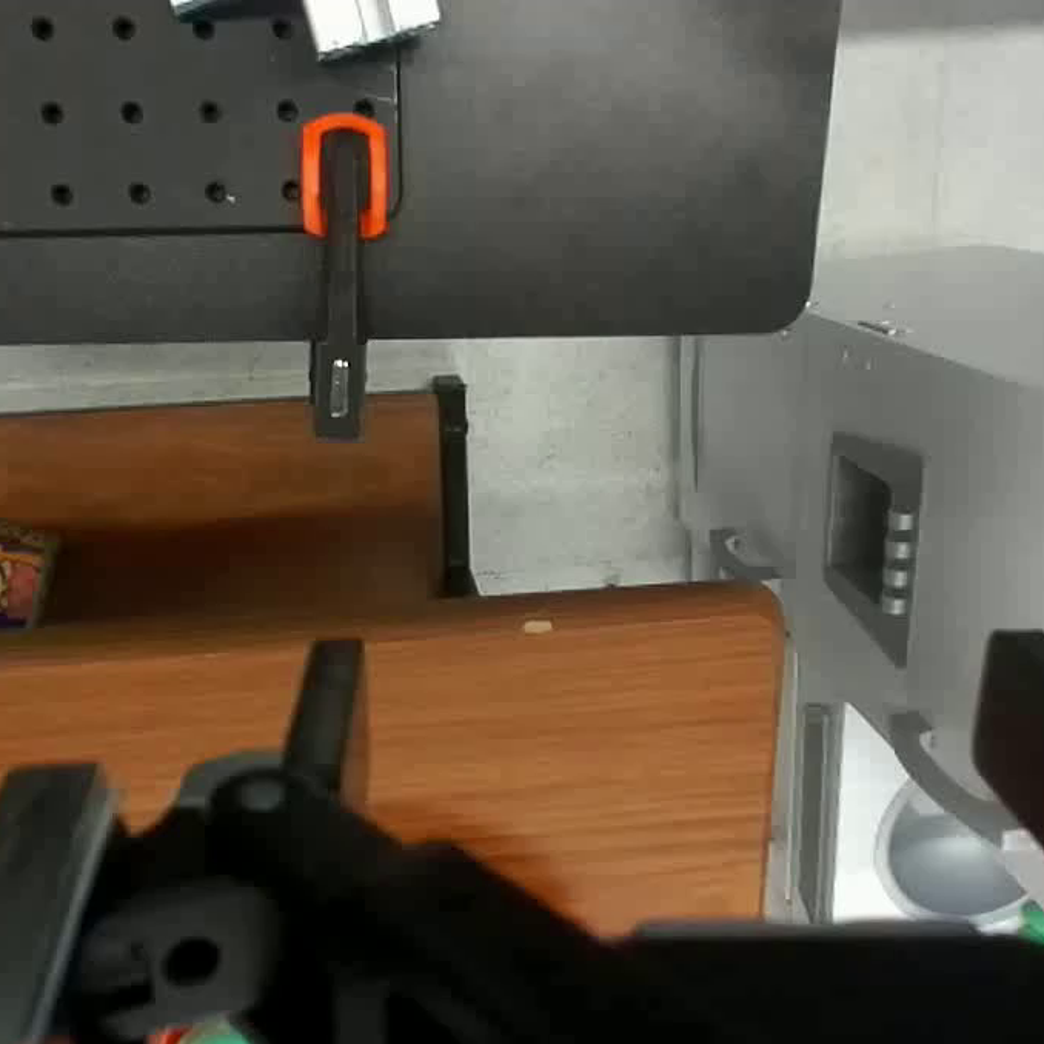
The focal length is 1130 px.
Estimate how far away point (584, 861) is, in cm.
44.2
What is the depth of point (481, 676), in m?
0.410
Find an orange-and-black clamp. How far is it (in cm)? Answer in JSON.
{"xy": [342, 167], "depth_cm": 37.4}
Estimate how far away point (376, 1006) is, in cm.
9.5
